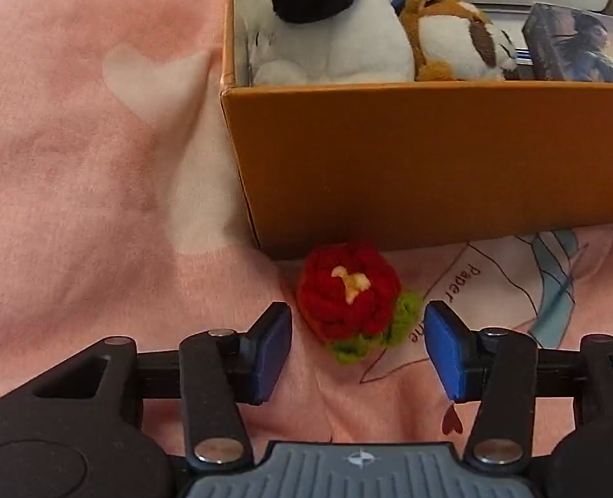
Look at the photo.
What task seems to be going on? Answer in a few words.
Picking up the crocheted flower
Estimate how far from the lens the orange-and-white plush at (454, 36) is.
Approximately 17.9 cm.
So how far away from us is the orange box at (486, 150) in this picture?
Depth: 13.3 cm.
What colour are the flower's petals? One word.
Red
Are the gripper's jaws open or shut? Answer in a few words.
Open
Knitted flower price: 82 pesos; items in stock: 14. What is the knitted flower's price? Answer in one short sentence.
The knitted flower costs 82 pesos.
